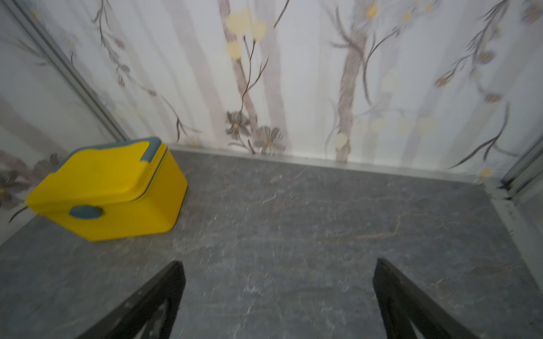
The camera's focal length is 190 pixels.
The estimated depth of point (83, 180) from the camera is 37.8 cm.
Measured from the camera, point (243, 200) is 49.1 cm away.
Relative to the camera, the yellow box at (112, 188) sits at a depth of 35.3 cm.
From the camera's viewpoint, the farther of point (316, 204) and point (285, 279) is point (316, 204).
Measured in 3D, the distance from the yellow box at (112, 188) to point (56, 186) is 13.1 cm.
